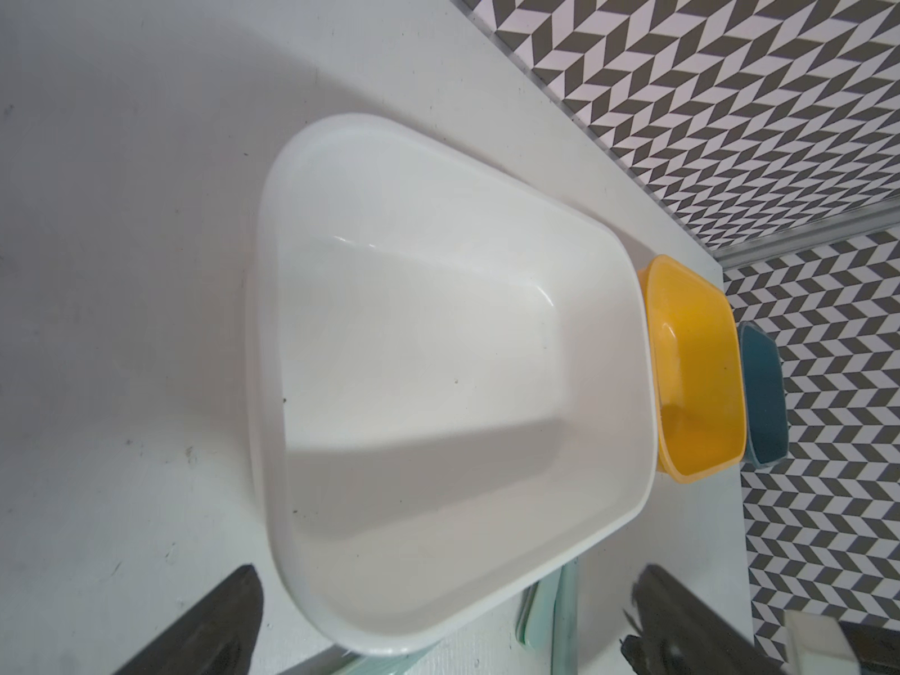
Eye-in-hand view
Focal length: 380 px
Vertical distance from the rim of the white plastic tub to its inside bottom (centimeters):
7
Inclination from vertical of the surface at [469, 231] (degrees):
3
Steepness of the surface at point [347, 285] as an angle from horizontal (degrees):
0
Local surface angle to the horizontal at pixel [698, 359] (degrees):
76
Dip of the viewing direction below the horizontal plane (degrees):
46
